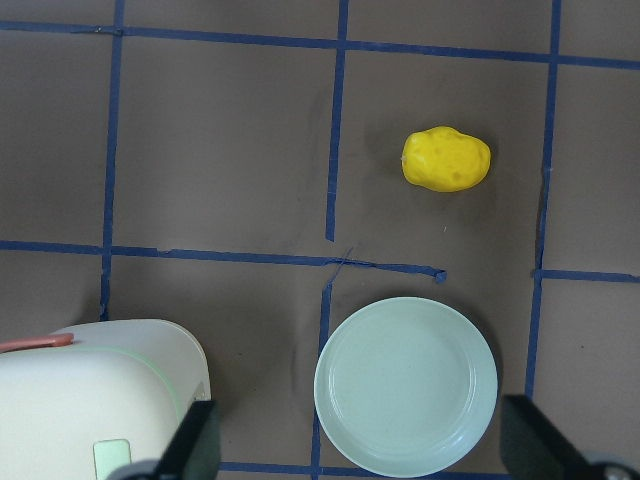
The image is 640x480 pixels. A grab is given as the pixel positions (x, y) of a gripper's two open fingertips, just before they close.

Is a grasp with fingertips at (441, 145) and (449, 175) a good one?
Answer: No

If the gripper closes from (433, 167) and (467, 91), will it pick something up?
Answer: No

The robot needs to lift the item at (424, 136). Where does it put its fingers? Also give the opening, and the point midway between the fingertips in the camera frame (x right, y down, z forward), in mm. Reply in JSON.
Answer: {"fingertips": [[428, 199], [456, 124]], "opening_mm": 85, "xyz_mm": [130, -86, 500]}

